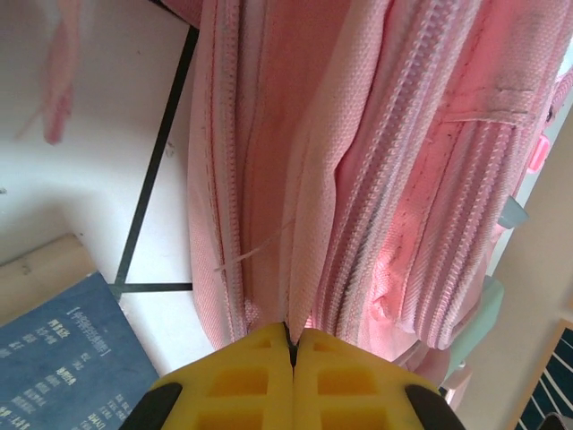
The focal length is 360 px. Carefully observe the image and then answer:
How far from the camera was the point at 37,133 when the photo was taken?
0.323 ft

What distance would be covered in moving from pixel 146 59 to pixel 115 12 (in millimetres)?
15

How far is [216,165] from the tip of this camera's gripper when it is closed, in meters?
0.057

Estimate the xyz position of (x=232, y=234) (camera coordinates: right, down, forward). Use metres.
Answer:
(-0.017, 0.006, 0.114)

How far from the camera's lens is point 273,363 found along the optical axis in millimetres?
71

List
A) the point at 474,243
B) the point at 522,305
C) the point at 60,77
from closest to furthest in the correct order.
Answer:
the point at 60,77
the point at 474,243
the point at 522,305

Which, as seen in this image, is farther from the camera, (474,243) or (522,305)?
(522,305)

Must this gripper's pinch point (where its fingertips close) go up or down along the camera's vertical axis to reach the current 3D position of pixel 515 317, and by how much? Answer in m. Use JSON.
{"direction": "down", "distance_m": 0.140}

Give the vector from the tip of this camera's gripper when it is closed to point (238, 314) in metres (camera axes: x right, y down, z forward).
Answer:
(-0.017, -0.001, 0.027)

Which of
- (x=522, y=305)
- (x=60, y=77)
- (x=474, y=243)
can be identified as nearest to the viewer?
(x=60, y=77)

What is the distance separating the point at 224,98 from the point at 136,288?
0.082 m

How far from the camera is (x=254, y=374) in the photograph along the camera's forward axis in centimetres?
7.1

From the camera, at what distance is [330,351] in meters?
0.076

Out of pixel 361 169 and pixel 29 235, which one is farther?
pixel 29 235

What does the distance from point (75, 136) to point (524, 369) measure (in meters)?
0.734

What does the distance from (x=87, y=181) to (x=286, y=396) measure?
0.299ft

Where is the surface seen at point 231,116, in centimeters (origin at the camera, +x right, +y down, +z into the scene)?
(-1.6, -3.0, 10.7)

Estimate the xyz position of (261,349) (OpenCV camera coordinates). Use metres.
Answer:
(-0.005, 0.029, 0.077)

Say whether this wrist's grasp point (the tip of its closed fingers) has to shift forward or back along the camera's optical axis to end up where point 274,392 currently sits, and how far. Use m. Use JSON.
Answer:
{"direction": "back", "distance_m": 0.032}

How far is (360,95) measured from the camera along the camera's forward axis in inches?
2.93

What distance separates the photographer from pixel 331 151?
77 mm

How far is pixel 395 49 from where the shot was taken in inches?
2.90

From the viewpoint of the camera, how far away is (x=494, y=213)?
11.3 cm

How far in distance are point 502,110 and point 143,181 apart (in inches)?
4.64

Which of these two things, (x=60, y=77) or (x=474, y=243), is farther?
(x=474, y=243)

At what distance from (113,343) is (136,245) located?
1.43 inches

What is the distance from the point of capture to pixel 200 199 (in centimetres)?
12.5
